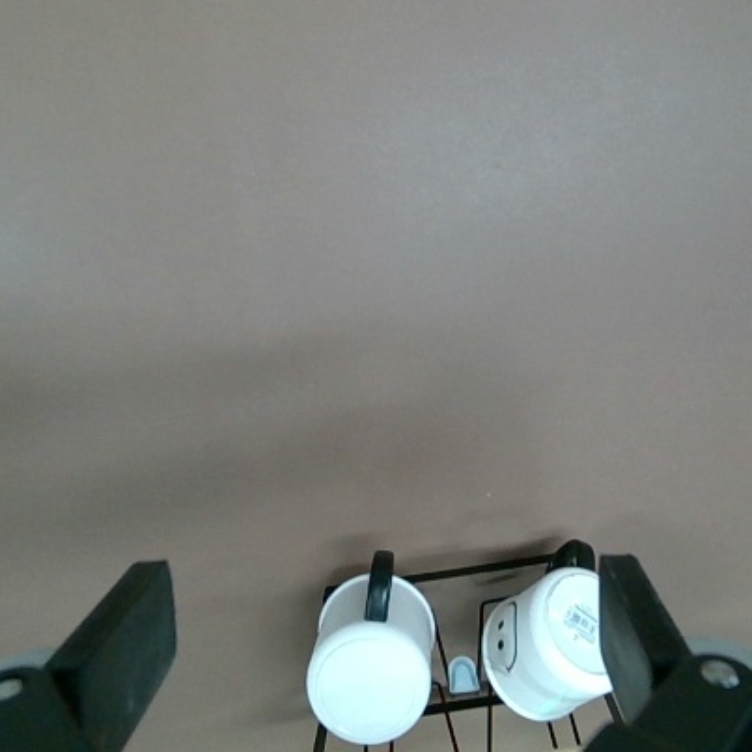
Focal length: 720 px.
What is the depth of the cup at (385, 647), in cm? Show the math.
Real span ≈ 8.0 cm
Edges: (317, 643), (430, 651)
Apparent span = √((430 - 317)² + (651 - 643)²) = 113 px
Distance from the camera = focal length · real span / apparent span = 720 · 8.0 / 113 = 51.0 cm
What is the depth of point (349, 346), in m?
0.620
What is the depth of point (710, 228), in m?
0.618
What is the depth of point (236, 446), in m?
0.628
